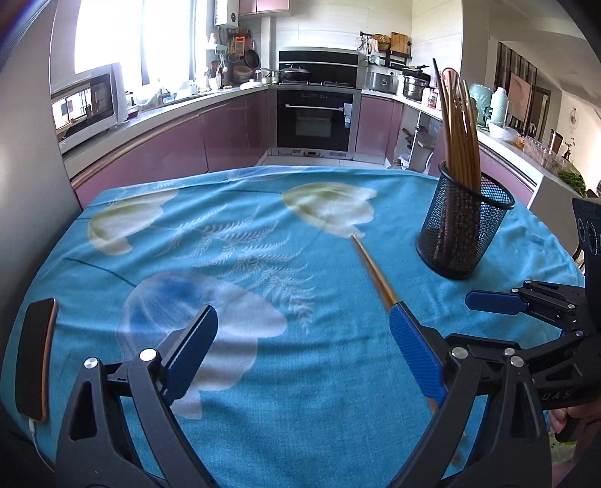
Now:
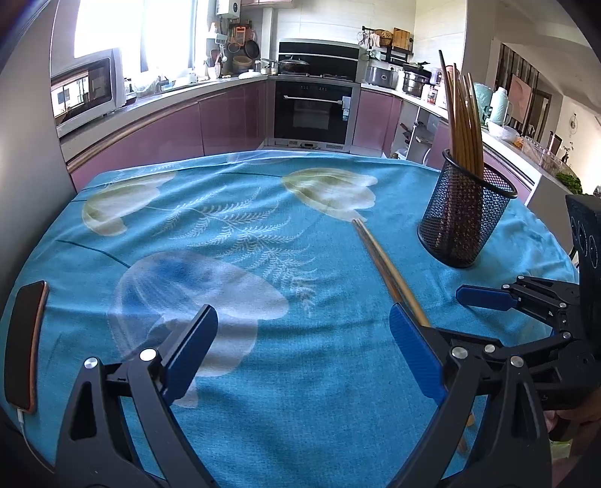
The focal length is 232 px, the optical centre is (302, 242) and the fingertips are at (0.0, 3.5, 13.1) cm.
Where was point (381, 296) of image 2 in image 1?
[377, 312]
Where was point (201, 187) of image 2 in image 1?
[203, 205]
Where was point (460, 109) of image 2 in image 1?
[456, 119]
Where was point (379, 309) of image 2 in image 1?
[374, 325]
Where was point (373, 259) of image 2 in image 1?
[369, 275]
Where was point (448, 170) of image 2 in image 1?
[445, 184]
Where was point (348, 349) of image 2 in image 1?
[343, 365]
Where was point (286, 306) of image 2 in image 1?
[284, 324]
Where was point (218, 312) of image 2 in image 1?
[218, 319]
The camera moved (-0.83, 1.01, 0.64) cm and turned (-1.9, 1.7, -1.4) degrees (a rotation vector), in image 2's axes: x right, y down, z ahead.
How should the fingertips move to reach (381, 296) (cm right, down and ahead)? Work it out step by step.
Match in image 1: (377, 312)
Lens distortion: small
With the camera's turn undone = (377, 312) rotated by (1.9, -1.7, 1.4) degrees = (367, 305)
Disparity in x = 367 - 381 = -14 px
Pixels from centre = 367 - 302 = 65 px
Depth = (focal length * move right - pixels from centre * move ahead) / disparity = (232 * (-0.83) - 65 * 0.64) / (-14) = (-192.56 - 41.6) / (-14) = -234.16 / (-14) = 16.7 cm
Right of the camera ~ 6.0 cm
Down from the camera ~ 4.1 cm
From the fingertips = (right, down, depth) - fingertips = (6.0, 4.1, 16.7) - (0.0, 3.5, 13.1) = (6.0, 0.6, 3.6) cm
Would the fingertips close on that exact spot? no
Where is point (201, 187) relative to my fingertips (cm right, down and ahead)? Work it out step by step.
Match in image 1: (203, 205)
Lens distortion: small
With the camera's turn undone = (203, 205) rotated by (1.9, -1.7, 1.4) degrees = (195, 194)
Disparity in y = 194 - 187 = 7 px, too small to triangulate
Depth ~ 27.1 cm
Right of the camera ~ -12.9 cm
Down from the camera ~ -7.1 cm
From the fingertips = (right, down, depth) - fingertips = (-12.9, -7.1, 27.1) - (0.0, 3.5, 13.1) = (-12.9, -10.6, 14.0) cm
Would the fingertips close on that exact spot? no
